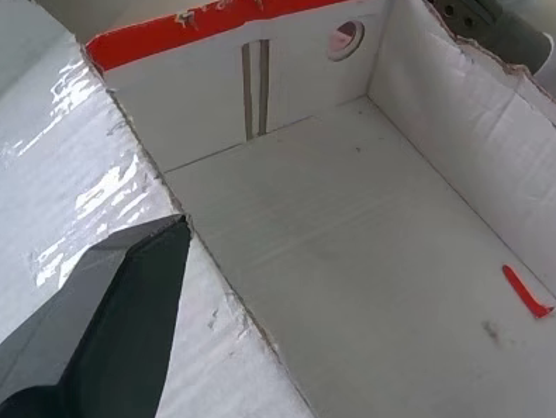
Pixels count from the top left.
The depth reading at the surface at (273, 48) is 24 cm.
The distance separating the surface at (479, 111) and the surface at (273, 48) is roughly 9 cm.
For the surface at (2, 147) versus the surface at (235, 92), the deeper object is the surface at (235, 92).
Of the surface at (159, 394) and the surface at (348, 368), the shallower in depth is the surface at (159, 394).
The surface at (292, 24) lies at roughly 24 cm from the camera.
